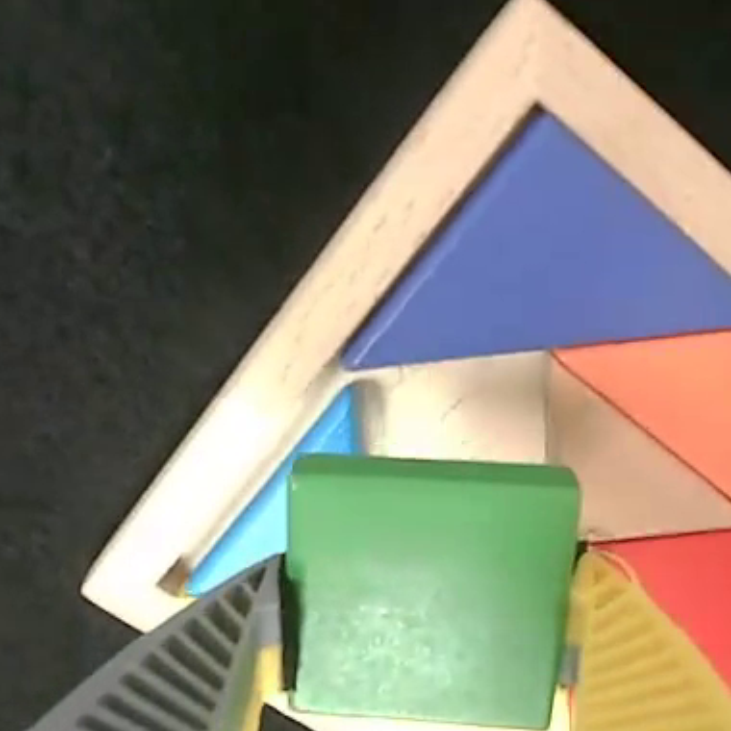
Input: Give me the width of the green square, please. Give it in millimeters. Return JSON.
Output: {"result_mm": 36}
